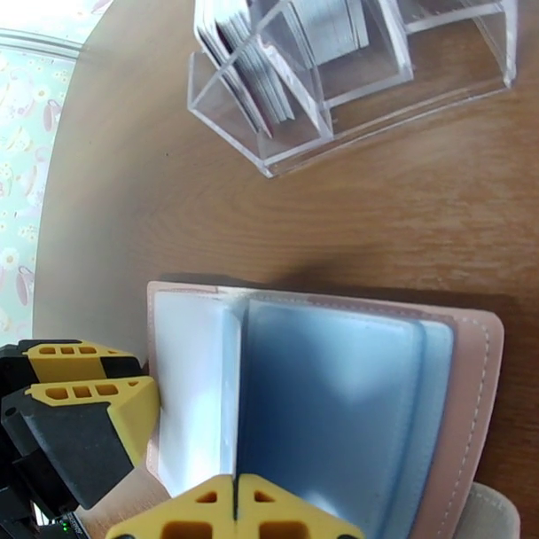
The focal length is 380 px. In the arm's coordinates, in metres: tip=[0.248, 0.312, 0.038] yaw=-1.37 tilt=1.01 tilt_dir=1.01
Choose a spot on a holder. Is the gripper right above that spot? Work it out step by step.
Holder: pixel (361, 81)
Spot straight below the gripper: (290, 468)
Gap right in the image ≈ 0.028 m
Gap up in the image ≈ 0.118 m
Image right, in the arm's axes = (cos(yaw), sin(yaw)) = (cos(-1.37), sin(-1.37)) = (0.199, -0.980)
Image up, in the arm's axes = (-sin(yaw), cos(yaw)) = (0.980, 0.199)
Move = gap right · image right + gap up · image up = 0.028 · (0.199, -0.980) + 0.118 · (0.980, 0.199) = (0.121, -0.004) m
Goal = tip + move = (0.248, 0.312) + (0.121, -0.004) = (0.369, 0.308) m
Length of the move = √(0.121² + (-0.004)²) = 0.121 m
Lined up (within 0.02 m)? 0.121 ≥ 0.02, so no
